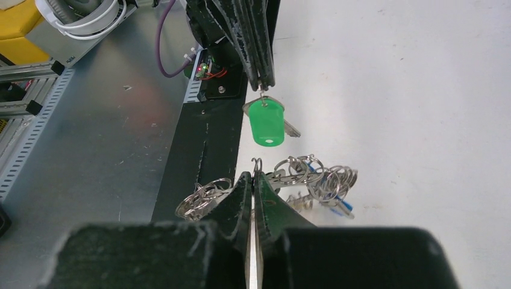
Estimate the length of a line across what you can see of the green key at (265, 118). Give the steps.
True span ~ 3.1 cm
Opposite edges: (265, 99), (267, 146)
Span in pixels = sqrt((267 - 265)**2 + (146 - 99)**2) = 47 px
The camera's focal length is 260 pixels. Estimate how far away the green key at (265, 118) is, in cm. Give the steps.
Depth = focal length * true span / span in pixels = 260 * 3.1 / 47 = 17.1 cm
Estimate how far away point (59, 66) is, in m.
0.649
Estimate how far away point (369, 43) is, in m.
0.475
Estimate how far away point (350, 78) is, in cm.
44.8
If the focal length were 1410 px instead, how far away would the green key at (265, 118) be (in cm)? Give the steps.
Depth = focal length * true span / span in pixels = 1410 * 3.1 / 47 = 93.0 cm
